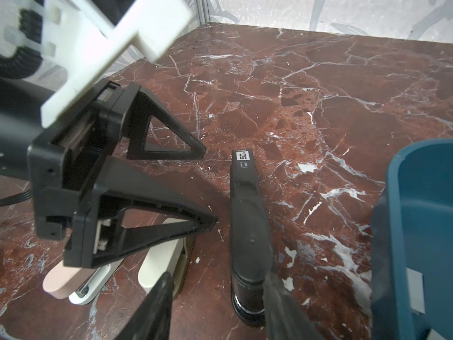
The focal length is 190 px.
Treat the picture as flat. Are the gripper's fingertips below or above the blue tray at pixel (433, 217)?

below

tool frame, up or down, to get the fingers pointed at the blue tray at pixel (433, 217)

down

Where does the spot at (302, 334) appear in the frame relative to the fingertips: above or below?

below

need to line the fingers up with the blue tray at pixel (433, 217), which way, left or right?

right

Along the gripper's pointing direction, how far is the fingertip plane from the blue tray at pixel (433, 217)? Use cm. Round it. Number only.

7

